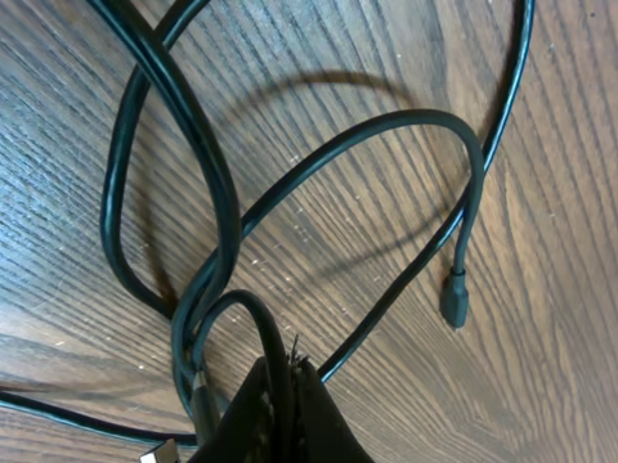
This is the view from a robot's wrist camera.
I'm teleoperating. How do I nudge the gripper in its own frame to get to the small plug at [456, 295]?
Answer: 7.9 centimetres right, 4.0 centimetres down, 9.2 centimetres forward.
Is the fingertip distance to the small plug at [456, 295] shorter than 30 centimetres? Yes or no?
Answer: Yes.
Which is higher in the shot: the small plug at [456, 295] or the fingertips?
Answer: The small plug at [456, 295].
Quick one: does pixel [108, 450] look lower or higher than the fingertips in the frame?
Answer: Lower.
